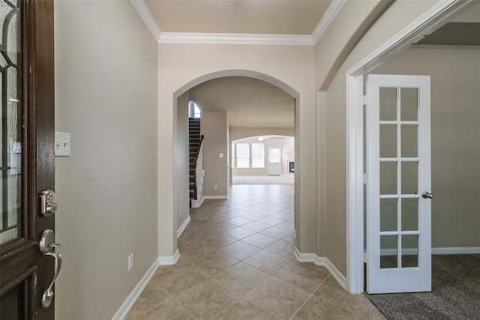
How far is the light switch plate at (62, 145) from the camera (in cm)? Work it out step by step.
Opposite edges: (62, 132), (62, 156)
Actual size ≈ 12.5 cm
Size in pixels = 156 - 132 = 24 px
Focal length ≈ 200 px
Distance from the camera = focal length · actual size / size in pixels = 200 · 12.5 / 24 = 104.2 cm
